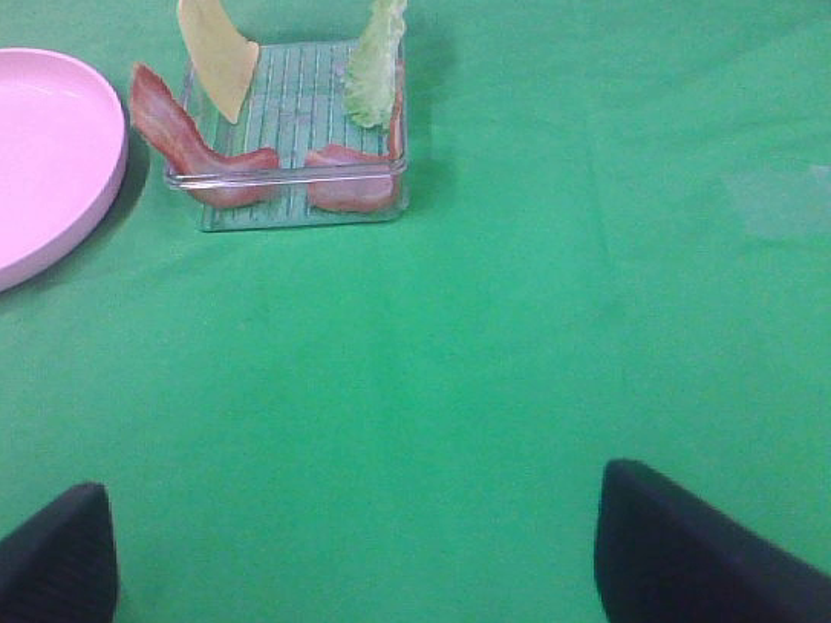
How far past the fingertips, in the pointing direction, is the cheese @ (224, 55)? Give it in mm. Answer in JSON.

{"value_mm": 427}

the move, not forward, that aims the claw at the cheese @ (224, 55)? Give it in mm. Answer in JSON. Use signs: + is right and up.

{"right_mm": -66, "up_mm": 58}

